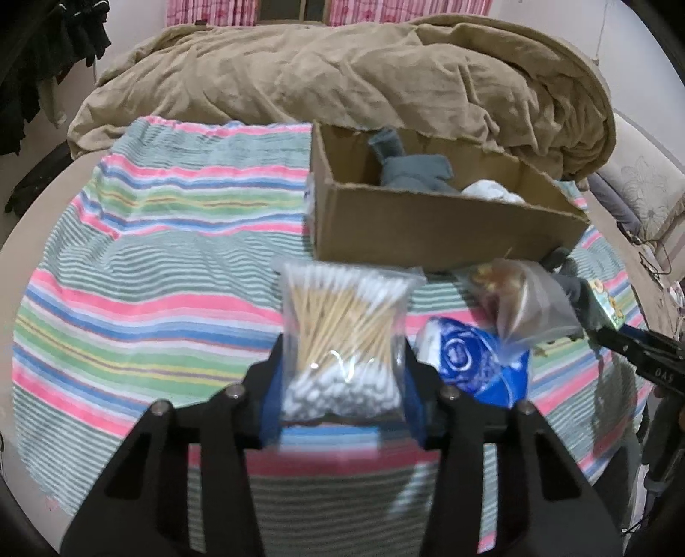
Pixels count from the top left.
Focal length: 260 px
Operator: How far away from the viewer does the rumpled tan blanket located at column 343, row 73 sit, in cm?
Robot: 30.4 cm.
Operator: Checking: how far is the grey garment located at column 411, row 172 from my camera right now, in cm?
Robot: 20.1 cm.
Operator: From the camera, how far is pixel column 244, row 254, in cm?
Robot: 17.2 cm.
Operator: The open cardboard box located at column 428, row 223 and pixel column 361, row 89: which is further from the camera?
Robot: Pixel column 361, row 89.
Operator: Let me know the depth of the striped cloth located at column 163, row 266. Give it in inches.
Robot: 5.8 in.
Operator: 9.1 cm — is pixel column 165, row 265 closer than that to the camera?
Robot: No.
